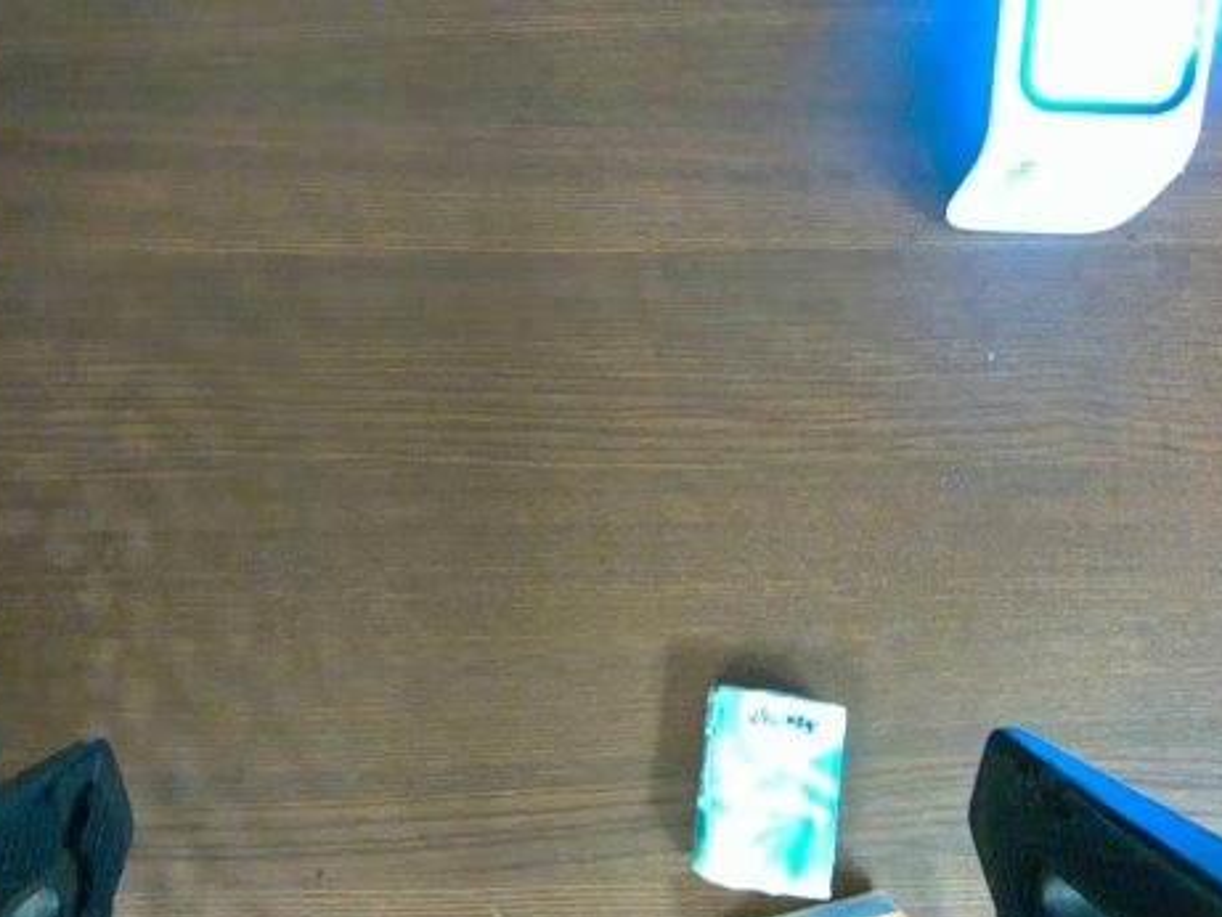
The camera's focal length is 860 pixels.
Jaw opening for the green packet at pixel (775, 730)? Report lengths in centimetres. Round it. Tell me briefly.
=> The green packet at pixel (775, 730): about 6 centimetres.
